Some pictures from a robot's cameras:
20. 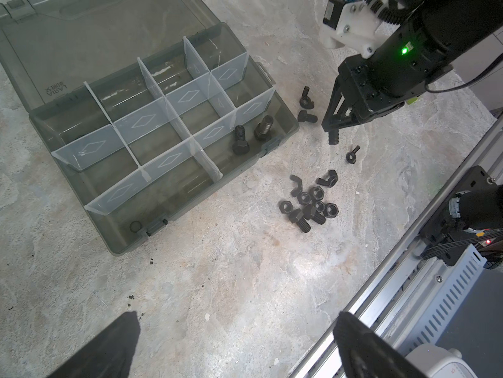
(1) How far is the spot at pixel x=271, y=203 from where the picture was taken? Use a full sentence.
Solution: The distance between the camera and the spot at pixel x=271, y=203 comes out to 13.1 in.
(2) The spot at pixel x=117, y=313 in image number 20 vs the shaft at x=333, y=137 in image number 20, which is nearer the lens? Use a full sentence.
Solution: In the depth comparison of the spot at pixel x=117, y=313 in image number 20 and the shaft at x=333, y=137 in image number 20, the closer one is the spot at pixel x=117, y=313 in image number 20.
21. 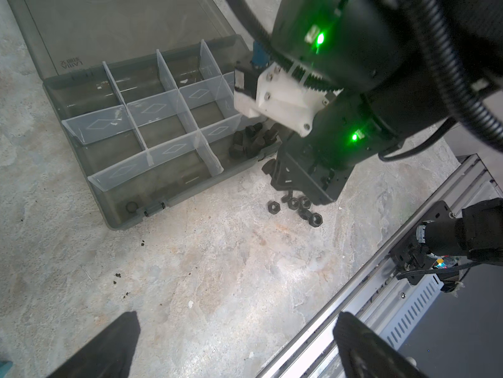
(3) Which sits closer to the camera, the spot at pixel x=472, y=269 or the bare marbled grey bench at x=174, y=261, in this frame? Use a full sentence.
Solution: Of the bare marbled grey bench at x=174, y=261 and the spot at pixel x=472, y=269, the one nearer the lens is the bare marbled grey bench at x=174, y=261.
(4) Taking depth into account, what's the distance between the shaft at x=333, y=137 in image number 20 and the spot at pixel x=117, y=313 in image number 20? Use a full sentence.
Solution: The vector from the shaft at x=333, y=137 in image number 20 to the spot at pixel x=117, y=313 in image number 20 has a length of 15.1 in.
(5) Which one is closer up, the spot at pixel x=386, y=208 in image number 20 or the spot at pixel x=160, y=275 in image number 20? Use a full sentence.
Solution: Of the spot at pixel x=386, y=208 in image number 20 and the spot at pixel x=160, y=275 in image number 20, the lower depth value goes to the spot at pixel x=160, y=275 in image number 20.
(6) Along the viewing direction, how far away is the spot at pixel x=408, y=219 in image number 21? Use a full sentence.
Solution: Along the camera's viewing axis, the spot at pixel x=408, y=219 in image number 21 is 18.1 in out.
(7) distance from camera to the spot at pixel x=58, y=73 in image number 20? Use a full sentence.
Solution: In camera coordinates, the spot at pixel x=58, y=73 in image number 20 has a depth of 11.9 in.
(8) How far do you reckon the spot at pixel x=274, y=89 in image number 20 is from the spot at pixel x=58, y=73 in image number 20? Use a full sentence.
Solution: Measured in 3D, the distance from the spot at pixel x=274, y=89 in image number 20 to the spot at pixel x=58, y=73 in image number 20 is 12.6 in.
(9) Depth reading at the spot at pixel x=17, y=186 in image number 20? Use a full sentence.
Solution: Looking through the camera, the spot at pixel x=17, y=186 in image number 20 is about 10.1 in away.
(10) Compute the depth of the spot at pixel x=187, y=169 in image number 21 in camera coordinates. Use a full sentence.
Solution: The z-distance from the camera to the spot at pixel x=187, y=169 in image number 21 is 12.8 in.
